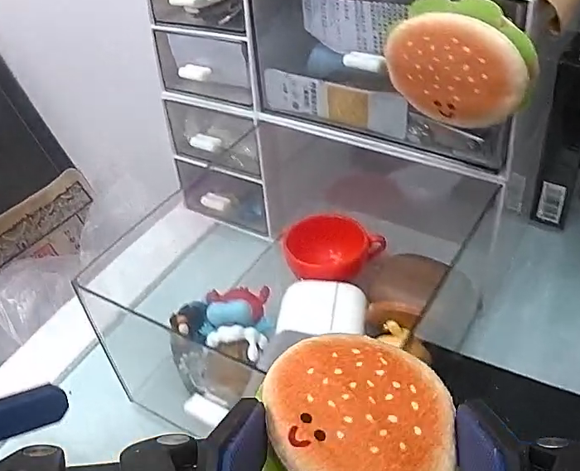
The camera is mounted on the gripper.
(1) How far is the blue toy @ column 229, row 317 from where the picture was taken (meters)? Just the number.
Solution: 0.301
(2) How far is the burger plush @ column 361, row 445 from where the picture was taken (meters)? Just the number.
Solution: 0.122
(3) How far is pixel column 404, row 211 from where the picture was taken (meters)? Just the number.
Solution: 0.330
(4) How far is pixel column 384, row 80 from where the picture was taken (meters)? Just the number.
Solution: 0.292
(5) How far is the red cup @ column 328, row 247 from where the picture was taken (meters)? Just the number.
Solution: 0.348
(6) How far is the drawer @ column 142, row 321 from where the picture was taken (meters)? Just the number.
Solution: 0.238
